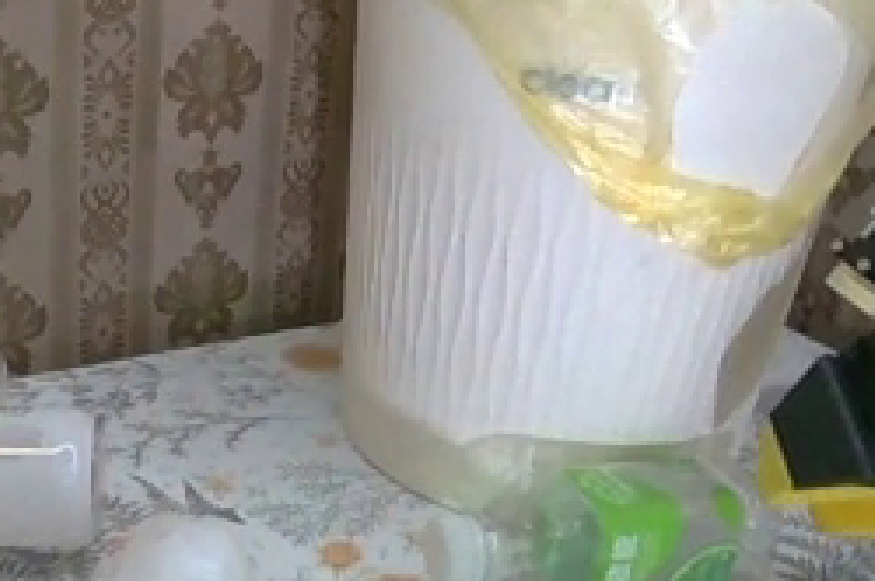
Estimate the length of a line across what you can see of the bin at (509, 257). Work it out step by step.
True span ≈ 22.4 cm
Edges: (352, 167), (831, 186)
Apparent span = √((831 - 352)² + (186 - 167)²) = 479 px
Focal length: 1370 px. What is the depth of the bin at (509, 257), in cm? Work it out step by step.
Distance from the camera = focal length · true span / apparent span = 1370 · 22.4 / 479 = 64.1 cm
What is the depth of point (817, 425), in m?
0.567
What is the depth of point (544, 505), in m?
0.629
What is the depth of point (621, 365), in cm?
62.7
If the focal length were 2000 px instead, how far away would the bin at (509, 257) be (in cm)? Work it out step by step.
Distance from the camera = focal length · true span / apparent span = 2000 · 22.4 / 479 = 93.5 cm
